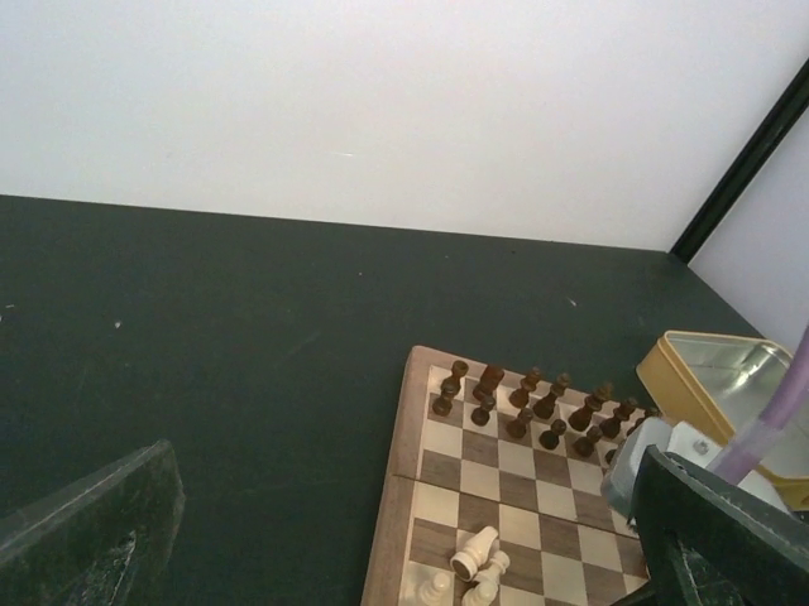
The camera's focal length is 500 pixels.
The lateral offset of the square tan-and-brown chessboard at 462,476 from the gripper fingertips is 4 cm to the right.
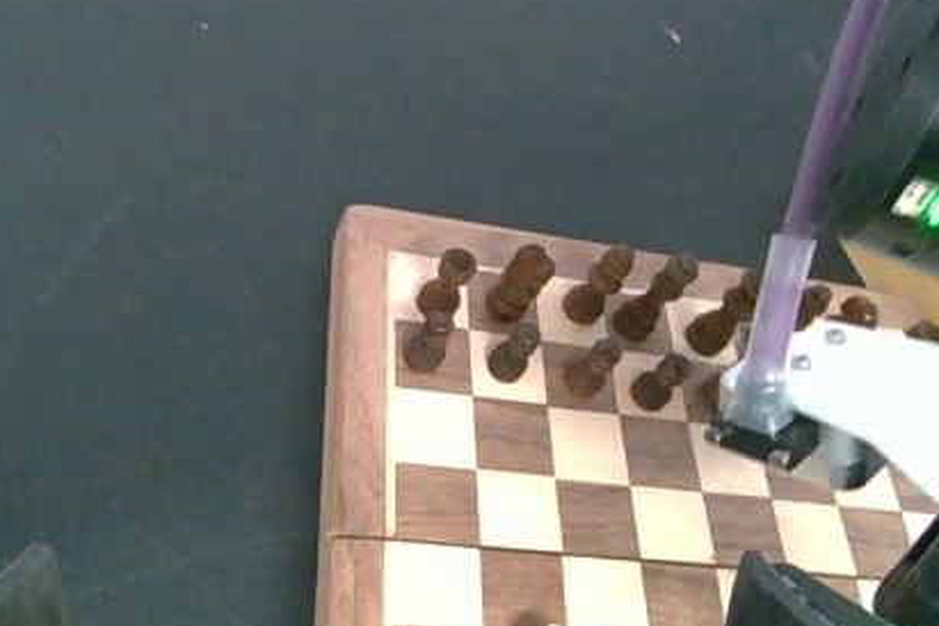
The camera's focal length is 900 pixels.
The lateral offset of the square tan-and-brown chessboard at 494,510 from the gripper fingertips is 3 cm to the right.
